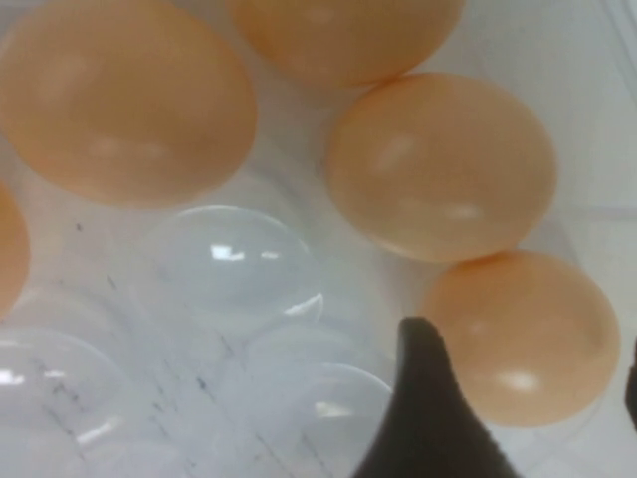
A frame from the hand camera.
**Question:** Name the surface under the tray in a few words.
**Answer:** A pale surface with dark flecks

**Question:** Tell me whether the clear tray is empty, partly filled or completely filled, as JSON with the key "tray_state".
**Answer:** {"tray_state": "partly filled"}

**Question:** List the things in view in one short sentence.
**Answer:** Several orange-brown eggs, a clear plastic tray with rounded bumps or hollows, and a blurry dark gripper finger are in view.

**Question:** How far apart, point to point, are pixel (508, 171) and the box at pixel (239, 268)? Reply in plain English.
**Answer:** About 70 mm.

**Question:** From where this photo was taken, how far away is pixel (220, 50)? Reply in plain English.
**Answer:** Roughly 119 mm.

